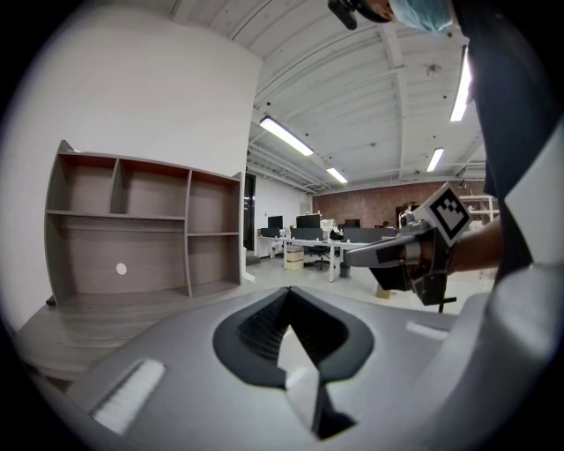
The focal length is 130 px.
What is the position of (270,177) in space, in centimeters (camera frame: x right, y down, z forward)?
(-41.3, -147.0, 413.0)

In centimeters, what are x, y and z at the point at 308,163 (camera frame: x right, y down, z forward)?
(70.5, -162.0, 338.0)

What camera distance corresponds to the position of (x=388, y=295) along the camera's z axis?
139.3 centimetres

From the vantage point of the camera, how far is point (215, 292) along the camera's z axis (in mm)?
522

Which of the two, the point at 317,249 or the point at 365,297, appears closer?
the point at 365,297

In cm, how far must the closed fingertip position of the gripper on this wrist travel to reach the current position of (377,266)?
11.9

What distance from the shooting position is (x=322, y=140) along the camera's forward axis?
94.90 inches

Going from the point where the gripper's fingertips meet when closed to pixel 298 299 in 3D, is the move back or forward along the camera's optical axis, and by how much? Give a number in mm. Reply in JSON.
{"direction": "back", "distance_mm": 20}

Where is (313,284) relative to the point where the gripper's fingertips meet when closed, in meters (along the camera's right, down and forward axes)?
(0.528, 1.046, 2.069)

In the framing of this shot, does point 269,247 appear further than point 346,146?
Yes

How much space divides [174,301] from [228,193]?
1.981 feet

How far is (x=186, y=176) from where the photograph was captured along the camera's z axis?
529mm

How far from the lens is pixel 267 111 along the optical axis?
5.658 feet

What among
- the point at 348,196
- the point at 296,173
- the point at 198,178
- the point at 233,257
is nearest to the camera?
the point at 198,178

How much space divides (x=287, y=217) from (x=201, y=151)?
4127mm

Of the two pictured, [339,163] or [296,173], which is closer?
[339,163]

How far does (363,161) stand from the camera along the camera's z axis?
2.99 metres

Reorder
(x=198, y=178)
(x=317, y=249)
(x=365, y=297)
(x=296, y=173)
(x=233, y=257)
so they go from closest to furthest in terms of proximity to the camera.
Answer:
(x=198, y=178)
(x=233, y=257)
(x=365, y=297)
(x=317, y=249)
(x=296, y=173)

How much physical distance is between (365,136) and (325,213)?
10.990 ft

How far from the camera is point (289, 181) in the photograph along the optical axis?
432.8cm

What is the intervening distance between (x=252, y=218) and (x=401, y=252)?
378.9cm

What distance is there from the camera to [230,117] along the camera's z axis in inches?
28.20

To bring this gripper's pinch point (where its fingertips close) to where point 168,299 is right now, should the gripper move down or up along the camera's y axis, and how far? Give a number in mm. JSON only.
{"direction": "down", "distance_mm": 260}

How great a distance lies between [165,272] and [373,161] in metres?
4.24

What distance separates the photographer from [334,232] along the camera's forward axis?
7.536ft

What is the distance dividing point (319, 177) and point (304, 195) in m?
1.24

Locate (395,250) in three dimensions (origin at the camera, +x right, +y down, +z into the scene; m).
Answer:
(0.139, 0.035, 0.134)
